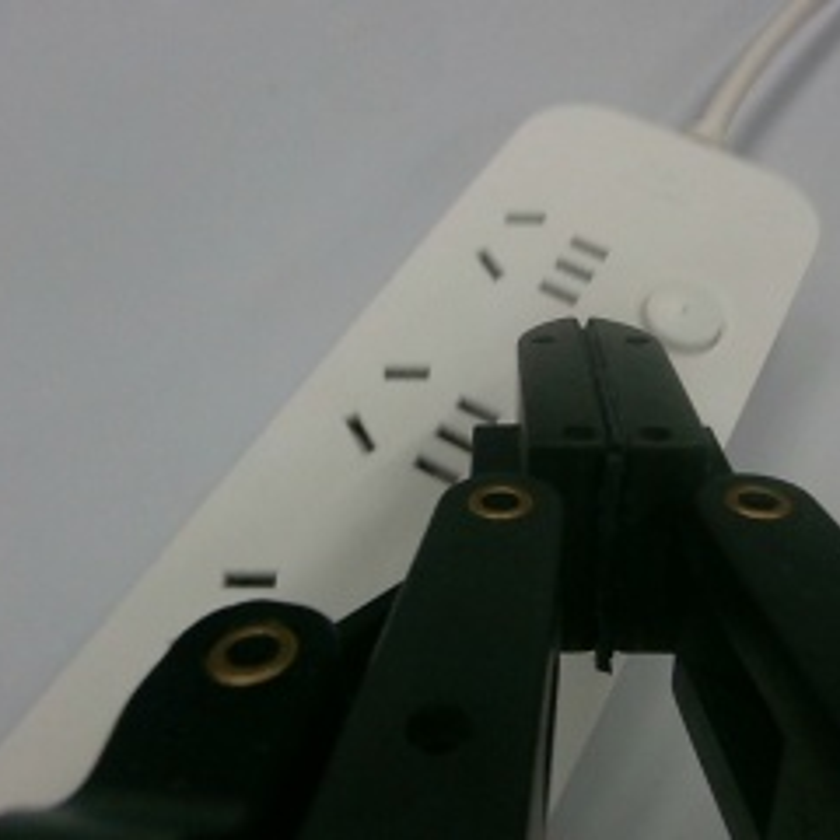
the round button seen at (680, 309) → the power strip seen at (614, 222) length: 2.5 cm
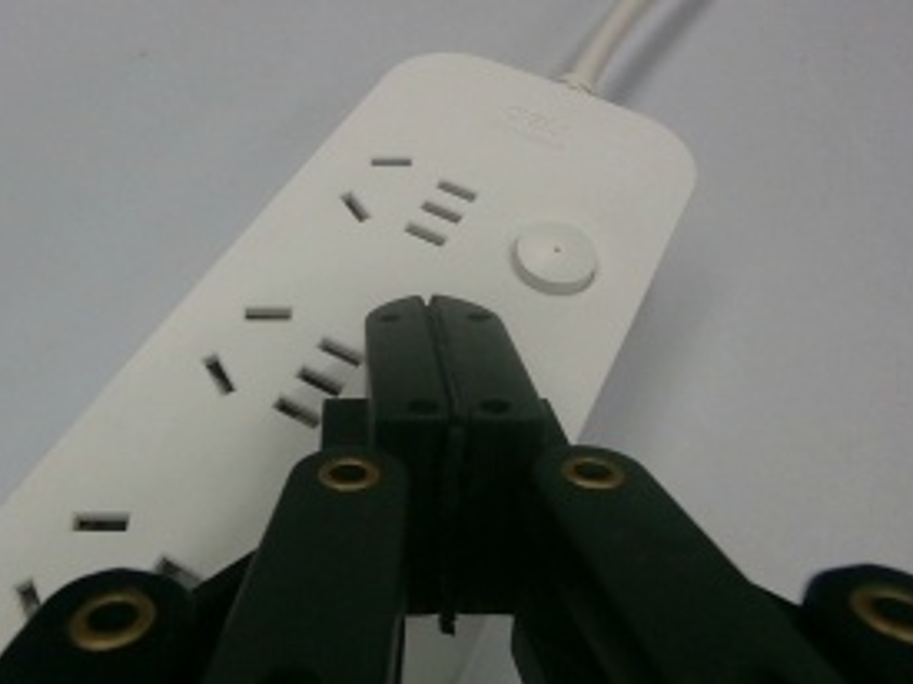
the power strip seen at (493, 190) → the round button seen at (556, 257) length: 2.0 cm
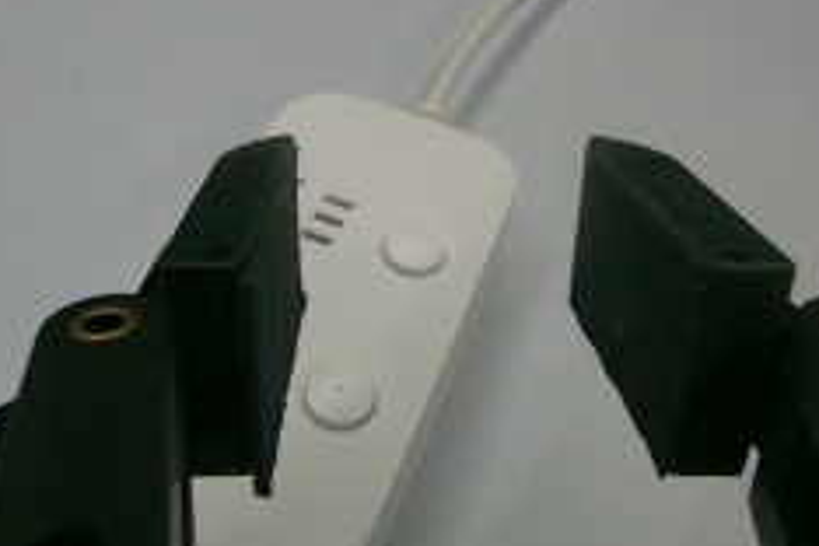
the round button seen at (341, 397) → the power strip seen at (407, 183) length: 6.5 cm
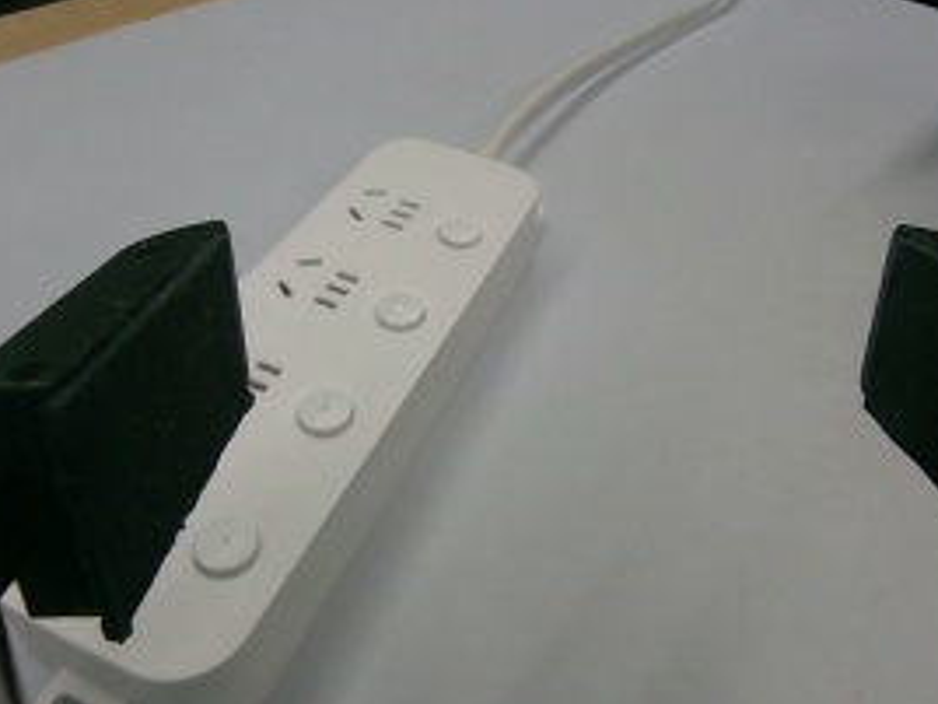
the power strip seen at (379, 288) → the round button seen at (225, 551) length: 9.3 cm
